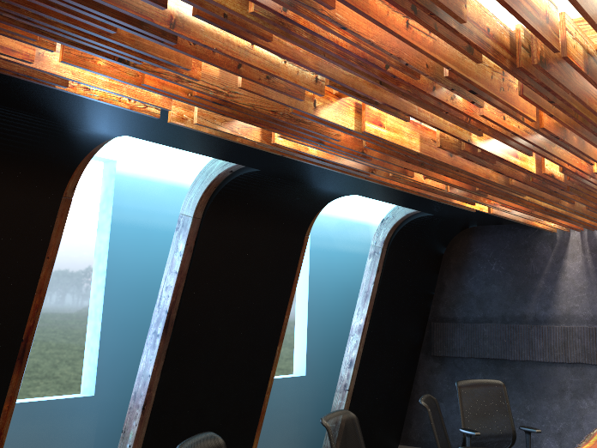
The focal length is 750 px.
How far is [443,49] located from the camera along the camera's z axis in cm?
317

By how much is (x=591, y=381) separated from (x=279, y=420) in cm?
387

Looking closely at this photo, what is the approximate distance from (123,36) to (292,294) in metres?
5.37

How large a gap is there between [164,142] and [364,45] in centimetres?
280

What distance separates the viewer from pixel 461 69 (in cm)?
332

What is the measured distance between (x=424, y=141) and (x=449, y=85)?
1.57 metres

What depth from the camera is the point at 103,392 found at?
751cm

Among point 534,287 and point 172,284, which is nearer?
point 172,284

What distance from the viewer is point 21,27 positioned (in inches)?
117

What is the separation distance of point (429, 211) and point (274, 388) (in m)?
2.88

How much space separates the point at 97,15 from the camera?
9.26ft

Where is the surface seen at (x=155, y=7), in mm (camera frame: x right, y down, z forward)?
(-554, -837, 2881)

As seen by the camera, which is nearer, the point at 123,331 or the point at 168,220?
the point at 123,331

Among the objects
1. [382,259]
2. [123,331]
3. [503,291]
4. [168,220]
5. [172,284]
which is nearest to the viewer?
[172,284]

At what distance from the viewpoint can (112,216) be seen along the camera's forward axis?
25.0 ft

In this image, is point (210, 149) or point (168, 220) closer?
point (210, 149)

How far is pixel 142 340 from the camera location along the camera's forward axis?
790cm

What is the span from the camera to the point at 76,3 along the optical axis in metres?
2.68

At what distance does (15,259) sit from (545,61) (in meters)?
4.00

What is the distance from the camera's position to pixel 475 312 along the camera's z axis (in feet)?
34.0

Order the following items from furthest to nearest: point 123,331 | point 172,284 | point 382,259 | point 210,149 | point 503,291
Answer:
point 503,291 > point 382,259 > point 123,331 > point 172,284 > point 210,149

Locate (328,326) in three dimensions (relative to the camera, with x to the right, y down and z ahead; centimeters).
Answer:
(43, 138, 1051)

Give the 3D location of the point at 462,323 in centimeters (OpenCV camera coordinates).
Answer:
(226, 135, 1046)
